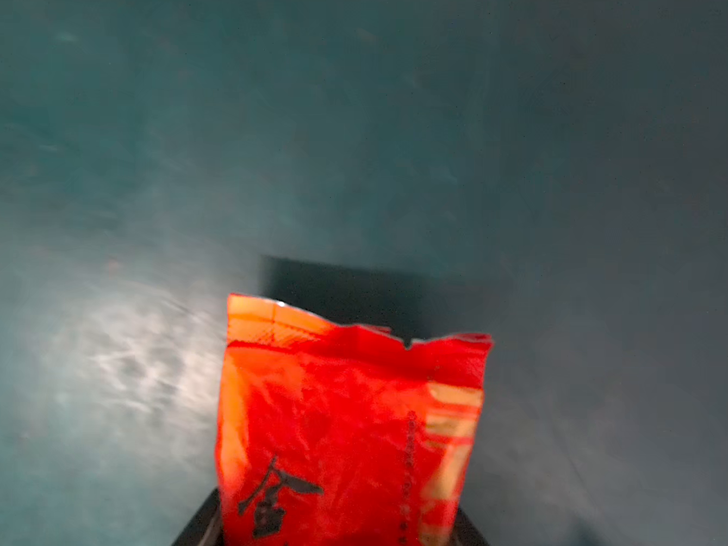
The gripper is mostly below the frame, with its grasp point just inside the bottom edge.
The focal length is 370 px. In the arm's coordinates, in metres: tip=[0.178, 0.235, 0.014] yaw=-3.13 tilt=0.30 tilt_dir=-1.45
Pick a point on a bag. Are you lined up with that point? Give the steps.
Bag: at (296, 488)
Where the gripper would land: (317, 512)
Gap right in the image ≈ -0.003 m
Gap up in the image ≈ 0.023 m
Image right, in the arm's axes = (cos(yaw), sin(yaw)) = (cos(-3.13), sin(-3.13)) = (-1.000, -0.012)
Image up, in the arm's axes = (-sin(yaw), cos(yaw)) = (0.012, -1.000)
Move = gap right × image right + gap up × image up = -0.003 × (-1.000, -0.012) + 0.023 × (0.012, -1.000) = (0.003, -0.023) m
New position = tip + move = (0.178, 0.235) + (0.003, -0.023) = (0.181, 0.212) m
Distance to move = √(0.003² + (-0.023)²) = 0.023 m
Lined up (within 0.02 m)? 0.023 ≥ 0.02, so no
